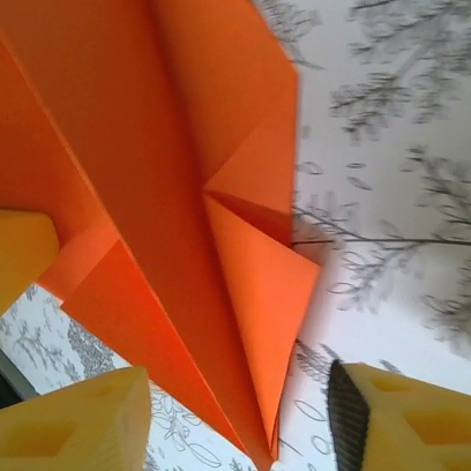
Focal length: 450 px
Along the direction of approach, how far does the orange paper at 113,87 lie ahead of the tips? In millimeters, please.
Something like 47 mm.
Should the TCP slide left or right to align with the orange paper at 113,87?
Left!
